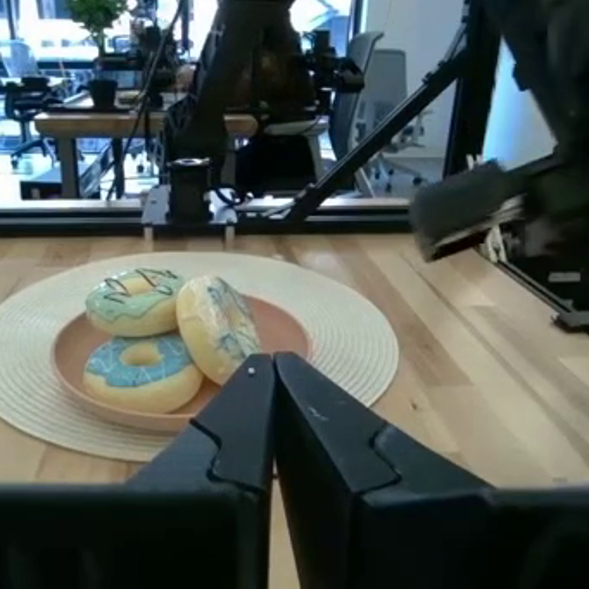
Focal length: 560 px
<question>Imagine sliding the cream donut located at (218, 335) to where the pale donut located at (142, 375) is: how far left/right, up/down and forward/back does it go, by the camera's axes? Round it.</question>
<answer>left by 2 inches, then down by 1 inch, then forward by 0 inches</answer>
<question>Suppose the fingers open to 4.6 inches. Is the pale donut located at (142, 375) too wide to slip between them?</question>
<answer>no</answer>
